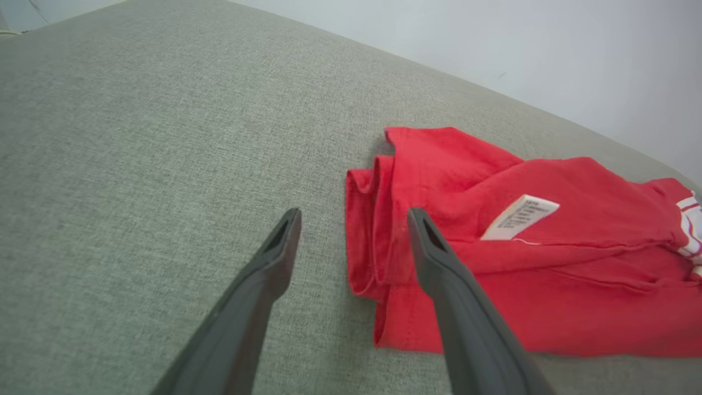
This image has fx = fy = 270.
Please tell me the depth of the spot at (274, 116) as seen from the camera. ~0.178 m
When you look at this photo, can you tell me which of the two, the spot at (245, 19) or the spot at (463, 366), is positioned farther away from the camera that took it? the spot at (245, 19)
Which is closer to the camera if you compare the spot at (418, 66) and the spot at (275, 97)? the spot at (275, 97)
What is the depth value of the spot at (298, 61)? ~0.234 m
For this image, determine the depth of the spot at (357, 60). ~0.276 m
